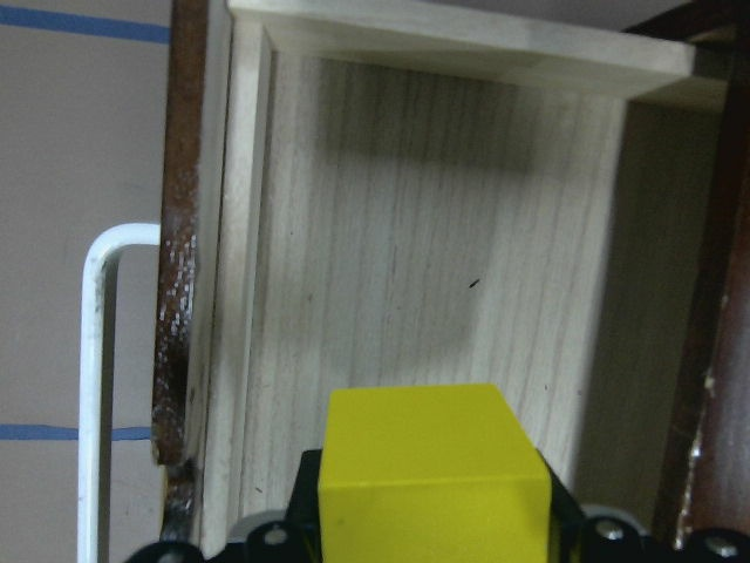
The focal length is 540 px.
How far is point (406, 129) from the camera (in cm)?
21.7
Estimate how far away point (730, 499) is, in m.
0.165
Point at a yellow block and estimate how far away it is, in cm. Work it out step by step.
Pixel: (434, 474)
Endpoints: (320, 473), (547, 473)
Size in pixels = 547 - 320 = 227 px
Real size ≈ 5.0 cm
Distance = focal length · real size / size in pixels = 540 · 5.0 / 227 = 11.9 cm
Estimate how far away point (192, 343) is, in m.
0.154
